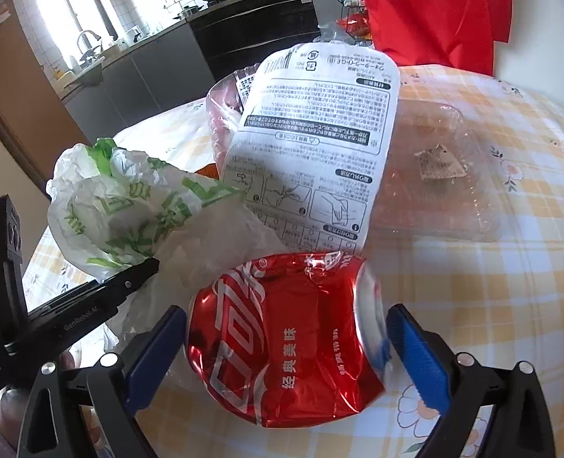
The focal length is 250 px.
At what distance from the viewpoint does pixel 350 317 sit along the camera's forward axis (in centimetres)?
8.6

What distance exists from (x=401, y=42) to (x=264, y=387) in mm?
518

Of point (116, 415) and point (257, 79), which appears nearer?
point (116, 415)

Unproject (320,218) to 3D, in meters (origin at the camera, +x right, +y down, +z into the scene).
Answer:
(0.024, -0.007, 0.150)

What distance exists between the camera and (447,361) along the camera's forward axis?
60 mm

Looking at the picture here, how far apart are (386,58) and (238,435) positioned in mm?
259

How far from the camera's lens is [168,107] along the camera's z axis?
1680mm

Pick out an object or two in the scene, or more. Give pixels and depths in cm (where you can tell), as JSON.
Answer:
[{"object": "white printed wrapper", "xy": [316, 141], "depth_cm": 14.6}, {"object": "crushed red cola can", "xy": [287, 344], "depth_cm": 8.9}, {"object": "clear plastic tray", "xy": [429, 174]}, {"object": "crumpled green-and-white bag", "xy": [124, 206]}, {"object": "checked tablecloth", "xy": [490, 303], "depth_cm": 11.6}]

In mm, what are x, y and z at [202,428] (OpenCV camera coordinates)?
(-53, 130, 119)

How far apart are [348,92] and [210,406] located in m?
0.220

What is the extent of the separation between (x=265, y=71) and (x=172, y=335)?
176mm

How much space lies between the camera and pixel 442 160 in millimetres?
198

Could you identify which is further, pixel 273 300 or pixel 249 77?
pixel 249 77

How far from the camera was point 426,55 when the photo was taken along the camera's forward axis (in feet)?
1.032

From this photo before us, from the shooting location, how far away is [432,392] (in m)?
0.058

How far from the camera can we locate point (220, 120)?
0.640 ft

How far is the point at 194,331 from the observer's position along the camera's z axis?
93 mm

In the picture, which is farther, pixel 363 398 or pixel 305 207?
pixel 305 207
